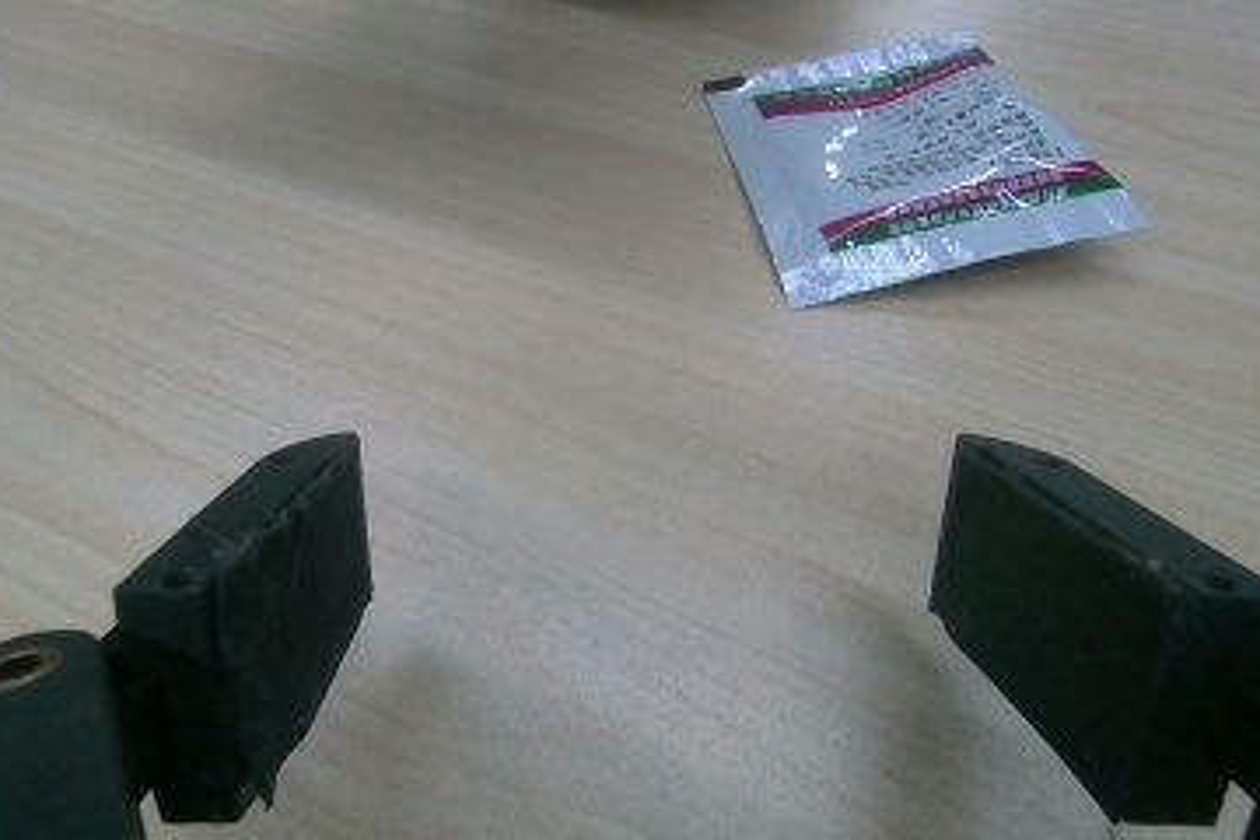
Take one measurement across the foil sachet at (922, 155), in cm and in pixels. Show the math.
True span ≈ 6.5 cm
Edge pixels: (747, 197), (1060, 122)
Span in pixels = √((1060 − 747)² + (197 − 122)²) = 322 px
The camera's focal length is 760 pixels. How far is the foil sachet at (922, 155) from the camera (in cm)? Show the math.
Distance from the camera = focal length × true span / span in pixels = 760 × 6.5 / 322 = 15.3 cm
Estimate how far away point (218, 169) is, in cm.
18.3
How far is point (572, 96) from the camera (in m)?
0.197
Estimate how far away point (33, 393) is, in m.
0.141
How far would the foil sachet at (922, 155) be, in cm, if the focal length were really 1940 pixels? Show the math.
Distance from the camera = focal length × true span / span in pixels = 1940 × 6.5 / 322 = 39.2 cm
